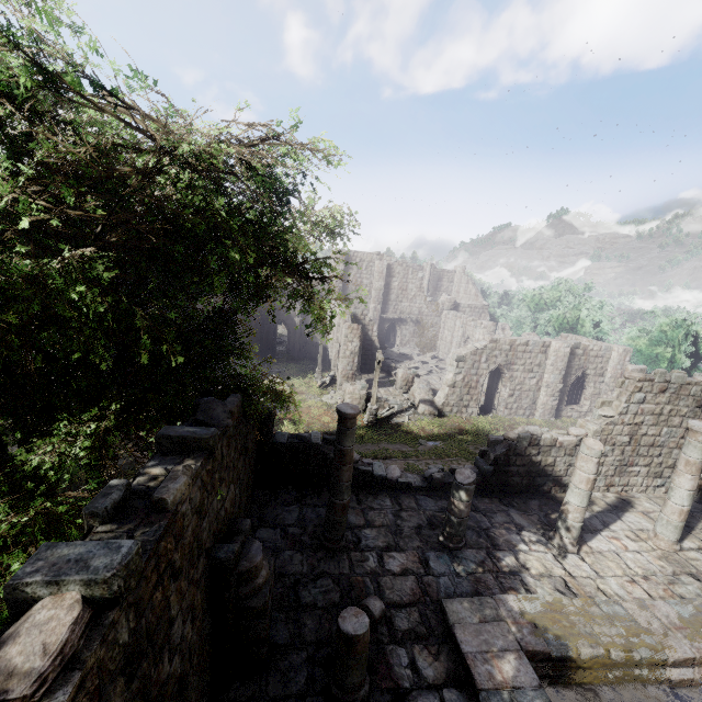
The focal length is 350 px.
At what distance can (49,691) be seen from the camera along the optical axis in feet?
7.23

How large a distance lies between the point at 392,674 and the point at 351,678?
3.72 feet

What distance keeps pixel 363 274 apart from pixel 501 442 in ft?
105

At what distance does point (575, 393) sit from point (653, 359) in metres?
9.28

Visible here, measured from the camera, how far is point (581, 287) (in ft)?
151

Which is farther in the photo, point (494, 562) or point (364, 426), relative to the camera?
point (364, 426)

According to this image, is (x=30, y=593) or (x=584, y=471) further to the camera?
(x=584, y=471)

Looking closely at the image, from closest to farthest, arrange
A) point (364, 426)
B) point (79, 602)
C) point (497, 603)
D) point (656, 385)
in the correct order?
point (79, 602), point (497, 603), point (656, 385), point (364, 426)

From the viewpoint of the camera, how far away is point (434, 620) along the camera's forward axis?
7.81 meters

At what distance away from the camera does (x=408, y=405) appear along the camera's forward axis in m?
24.6

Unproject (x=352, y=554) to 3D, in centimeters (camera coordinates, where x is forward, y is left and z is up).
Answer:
(943, -4, -547)

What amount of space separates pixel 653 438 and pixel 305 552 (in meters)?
13.2

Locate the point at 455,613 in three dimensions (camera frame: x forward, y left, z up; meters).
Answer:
(7.65, -2.28, -5.73)

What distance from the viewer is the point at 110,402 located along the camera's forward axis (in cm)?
591

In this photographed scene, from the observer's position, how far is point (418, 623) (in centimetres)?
771

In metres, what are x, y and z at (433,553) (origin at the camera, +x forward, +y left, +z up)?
(9.73, -2.30, -5.61)

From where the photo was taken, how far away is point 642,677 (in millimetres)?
7270

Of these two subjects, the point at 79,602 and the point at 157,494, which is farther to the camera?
the point at 157,494

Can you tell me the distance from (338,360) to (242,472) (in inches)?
954

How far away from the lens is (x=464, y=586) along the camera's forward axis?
8734 mm

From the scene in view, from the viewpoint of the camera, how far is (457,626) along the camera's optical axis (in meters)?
7.36

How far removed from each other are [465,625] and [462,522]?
2.68m

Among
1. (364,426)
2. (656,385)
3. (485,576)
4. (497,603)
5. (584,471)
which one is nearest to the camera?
(497,603)
